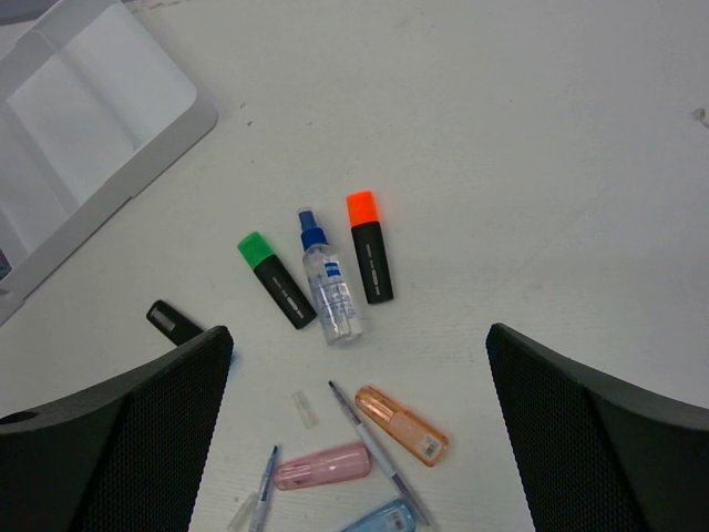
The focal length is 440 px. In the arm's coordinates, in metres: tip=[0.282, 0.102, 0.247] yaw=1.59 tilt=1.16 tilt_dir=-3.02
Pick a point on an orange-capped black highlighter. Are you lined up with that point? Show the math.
Orange-capped black highlighter: at (368, 237)
Where the gripper would land if lowered vertically: (427, 366)
Gap right in the picture ≈ -0.047 m
Gap up in the picture ≈ 0.114 m
Picture right, in the arm's axes = (cos(yaw), sin(yaw)) = (cos(1.59), sin(1.59)) = (-0.019, 1.000)
Picture up, in the arm's axes = (-sin(yaw), cos(yaw)) = (-1.000, -0.019)
Move = gap right × picture right + gap up × picture up = -0.047 × (-0.019, 1.000) + 0.114 × (-1.000, -0.019) = (-0.113, -0.049) m
Target = tip + move = (0.282, 0.102) + (-0.113, -0.049) = (0.169, 0.053) m
Distance to move = √((-0.113)² + (-0.049)²) = 0.123 m
Lined up (within 0.02 m)? 0.123 ≥ 0.02, so no
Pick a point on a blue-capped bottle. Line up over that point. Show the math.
Blue-capped bottle: at (340, 324)
Where the gripper would land if lowered vertically: (427, 366)
Gap right in the picture ≈ -0.068 m
Gap up in the picture ≈ 0.034 m
Picture right, in the arm's axes = (cos(yaw), sin(yaw)) = (cos(1.59), sin(1.59)) = (-0.019, 1.000)
Picture up, in the arm's axes = (-sin(yaw), cos(yaw)) = (-1.000, -0.019)
Move = gap right × picture right + gap up × picture up = -0.068 × (-0.019, 1.000) + 0.034 × (-1.000, -0.019) = (-0.033, -0.069) m
Target = tip + move = (0.282, 0.102) + (-0.033, -0.069) = (0.249, 0.033) m
Distance to move = √((-0.033)² + (-0.069)²) = 0.076 m
Already lined up (within 0.02 m)? 0.076 ≥ 0.02, so no
